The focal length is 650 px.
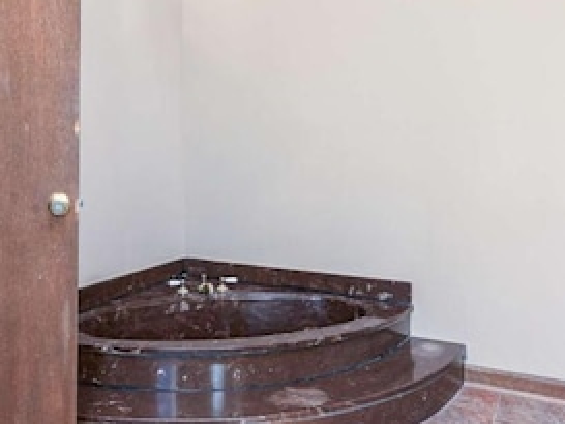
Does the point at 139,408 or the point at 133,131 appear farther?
the point at 133,131

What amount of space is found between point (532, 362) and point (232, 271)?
57.9 inches

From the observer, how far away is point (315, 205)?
10.9 ft

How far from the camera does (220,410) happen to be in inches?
91.1

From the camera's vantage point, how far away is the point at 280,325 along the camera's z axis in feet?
10.8

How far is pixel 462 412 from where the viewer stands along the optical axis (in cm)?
279

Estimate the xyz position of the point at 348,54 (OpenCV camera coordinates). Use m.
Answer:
(0.31, -0.78, 3.17)

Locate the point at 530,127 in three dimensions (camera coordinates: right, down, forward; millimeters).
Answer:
(1034, -373, 2886)

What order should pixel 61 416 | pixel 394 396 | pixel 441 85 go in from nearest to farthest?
pixel 61 416
pixel 394 396
pixel 441 85

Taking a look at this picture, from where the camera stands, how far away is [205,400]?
2389 millimetres

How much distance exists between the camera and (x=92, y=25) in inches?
112

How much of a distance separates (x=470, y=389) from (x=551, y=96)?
130cm

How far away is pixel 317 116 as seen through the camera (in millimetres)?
3271

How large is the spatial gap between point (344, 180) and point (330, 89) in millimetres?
456

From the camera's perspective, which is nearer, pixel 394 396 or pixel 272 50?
pixel 394 396

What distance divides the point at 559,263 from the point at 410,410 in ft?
2.95

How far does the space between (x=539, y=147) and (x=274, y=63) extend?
130 centimetres

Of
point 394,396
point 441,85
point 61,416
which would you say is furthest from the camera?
point 441,85

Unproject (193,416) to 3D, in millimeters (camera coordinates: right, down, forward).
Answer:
(-313, 683, 2255)

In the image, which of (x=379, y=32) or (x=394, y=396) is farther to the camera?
(x=379, y=32)

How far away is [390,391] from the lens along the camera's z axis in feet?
8.39

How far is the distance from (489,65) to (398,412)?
150 centimetres

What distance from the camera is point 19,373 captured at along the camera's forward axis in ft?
6.38
